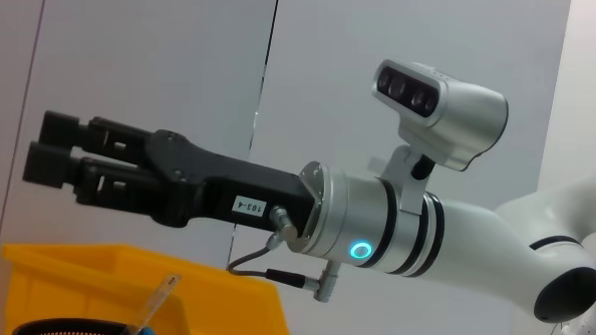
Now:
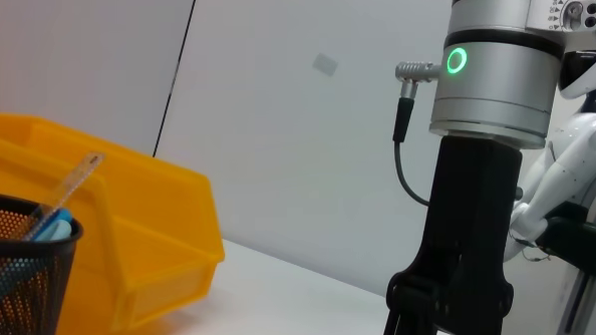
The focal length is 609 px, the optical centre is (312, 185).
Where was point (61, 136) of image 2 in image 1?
[143, 260]
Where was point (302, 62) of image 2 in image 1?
[357, 167]
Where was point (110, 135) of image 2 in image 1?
[187, 254]
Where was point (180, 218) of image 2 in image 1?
[252, 327]
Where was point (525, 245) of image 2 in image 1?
out of view
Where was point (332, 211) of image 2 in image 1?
[402, 307]
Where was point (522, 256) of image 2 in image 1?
out of view
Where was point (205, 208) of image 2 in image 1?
[274, 315]
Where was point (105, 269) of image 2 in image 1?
out of view
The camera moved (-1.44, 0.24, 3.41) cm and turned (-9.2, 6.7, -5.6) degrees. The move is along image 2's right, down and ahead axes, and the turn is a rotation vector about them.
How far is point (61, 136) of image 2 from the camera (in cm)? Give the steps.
Same point in image 1: (143, 260)
Lens distortion: small
With the camera's turn undone = (143, 260) rotated by (9.2, -6.7, 5.6) degrees = (62, 142)
Parallax in y = 142 - 136 = 6 px, too small to triangulate
Estimated depth ≈ 54.7 cm
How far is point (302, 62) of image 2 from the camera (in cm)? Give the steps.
Same point in image 1: (357, 167)
Lens distortion: small
With the camera's turn undone = (357, 167) rotated by (9.2, -6.7, 5.6) degrees = (292, 69)
Parallax in x = 292 - 302 = -10 px
Pixels from centre = 292 - 312 = -20 px
Depth = (focal length * move right - pixels from centre * move ahead) / parallax = (609 * (-1.44) - (-20) * 3.41) / (-10) = (-876.96 - (-68.2)) / (-10) = -808.76 / (-10) = 80.9 cm
